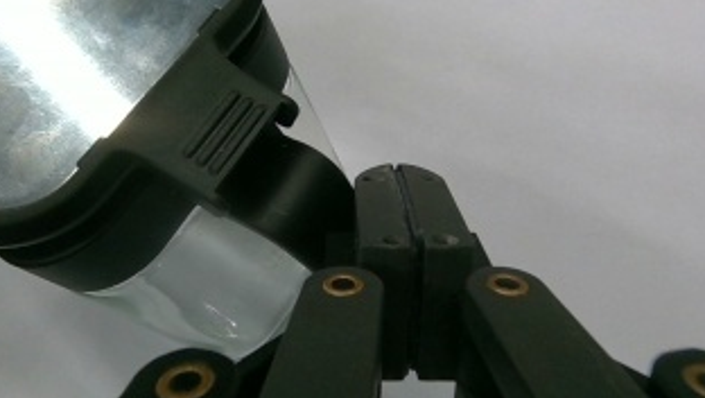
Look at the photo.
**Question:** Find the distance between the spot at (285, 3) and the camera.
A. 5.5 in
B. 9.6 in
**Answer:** B. 9.6 in

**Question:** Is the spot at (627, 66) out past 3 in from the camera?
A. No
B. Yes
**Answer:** B. Yes

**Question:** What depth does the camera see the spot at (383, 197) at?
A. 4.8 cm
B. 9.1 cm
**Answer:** B. 9.1 cm

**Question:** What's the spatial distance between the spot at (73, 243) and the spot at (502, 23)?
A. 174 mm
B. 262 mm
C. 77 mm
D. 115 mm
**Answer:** A. 174 mm

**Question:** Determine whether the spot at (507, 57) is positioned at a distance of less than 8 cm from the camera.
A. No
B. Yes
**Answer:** A. No

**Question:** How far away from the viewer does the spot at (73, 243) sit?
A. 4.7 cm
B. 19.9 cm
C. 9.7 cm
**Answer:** C. 9.7 cm

